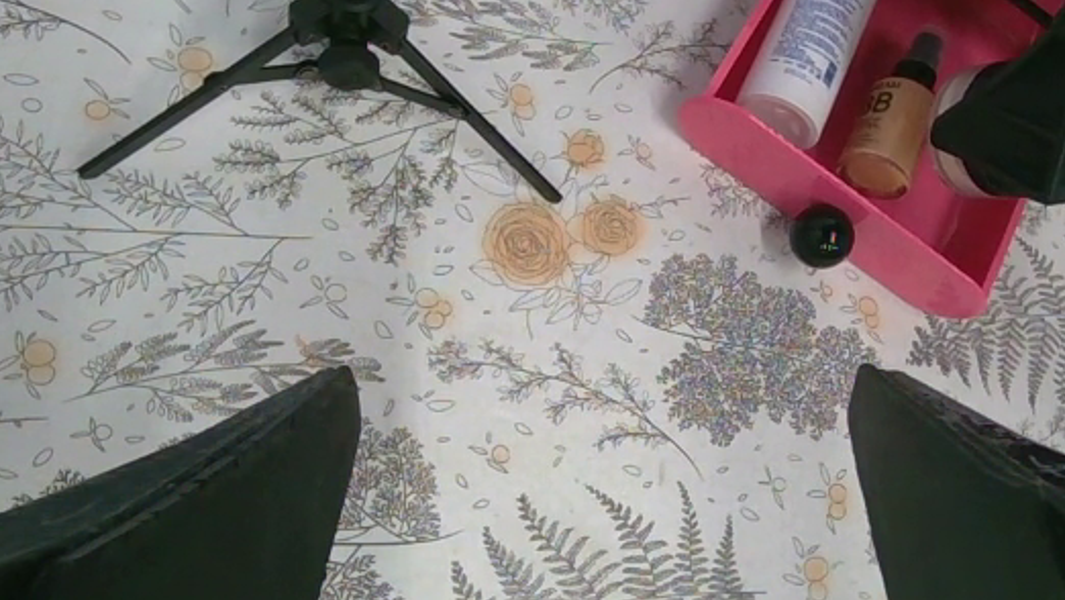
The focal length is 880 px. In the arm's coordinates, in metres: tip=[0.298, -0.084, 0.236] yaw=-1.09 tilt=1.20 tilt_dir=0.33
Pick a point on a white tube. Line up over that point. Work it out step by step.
White tube: pixel (800, 64)
Going straight down, the gripper lands at: (414, 480)
Error right in the picture ≈ 0.155 m
Error up in the picture ≈ 0.187 m
Picture right, in the arm's axes = (cos(yaw), sin(yaw)) = (cos(-1.09), sin(-1.09)) = (0.462, -0.887)
Picture up, in the arm's axes = (-sin(yaw), cos(yaw)) = (0.887, 0.462)
Move = error right * picture right + error up * picture up = 0.155 * (0.462, -0.887) + 0.187 * (0.887, 0.462) = (0.237, -0.051) m
Target = tip + move = (0.298, -0.084) + (0.237, -0.051) = (0.535, -0.135) m
Distance to move = sqrt(0.237^2 + (-0.051)^2) = 0.242 m
Lined up to begin with (within 0.02 m)? 0.242 >= 0.02, so no
